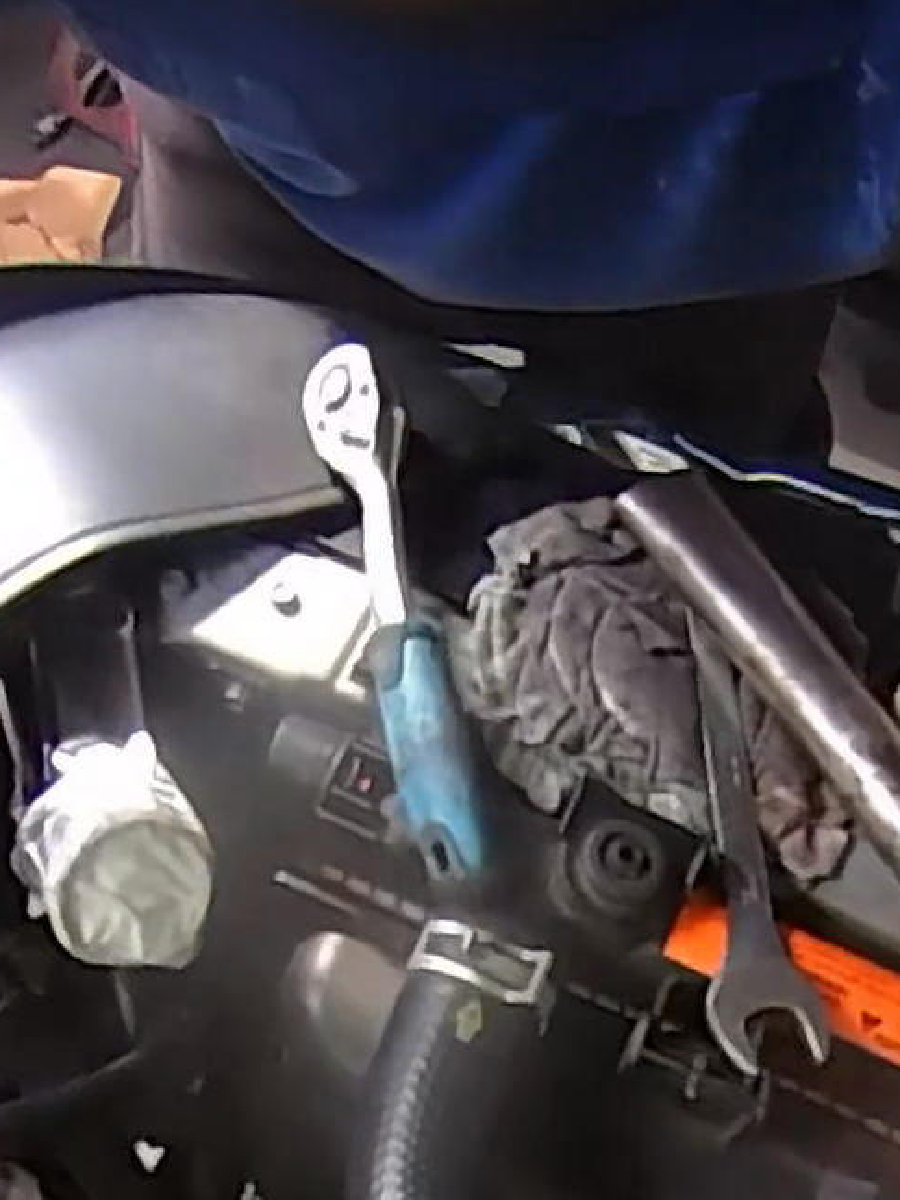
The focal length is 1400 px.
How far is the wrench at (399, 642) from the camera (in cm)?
52.6
